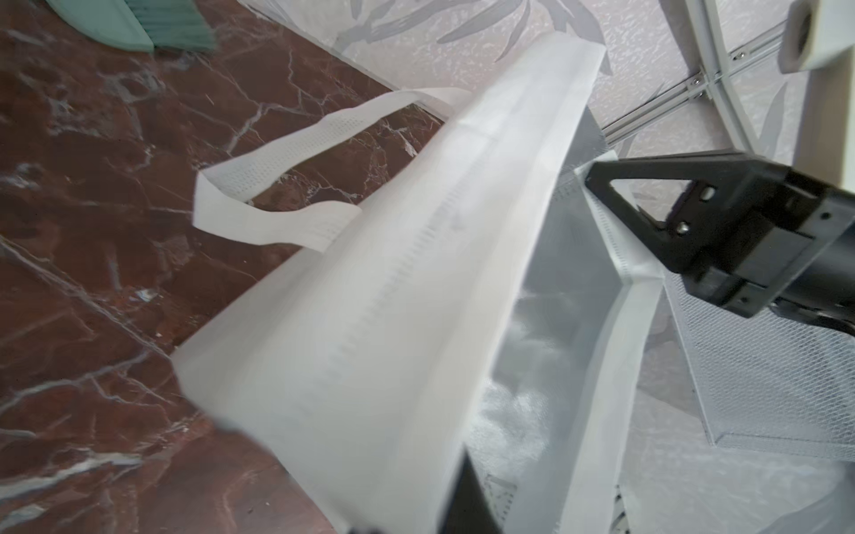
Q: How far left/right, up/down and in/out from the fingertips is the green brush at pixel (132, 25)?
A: left by 28.2 centimeters, then up by 15.1 centimeters, then forward by 29.0 centimeters
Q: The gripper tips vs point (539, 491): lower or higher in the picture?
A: higher
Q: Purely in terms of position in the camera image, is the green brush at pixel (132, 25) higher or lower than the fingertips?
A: higher
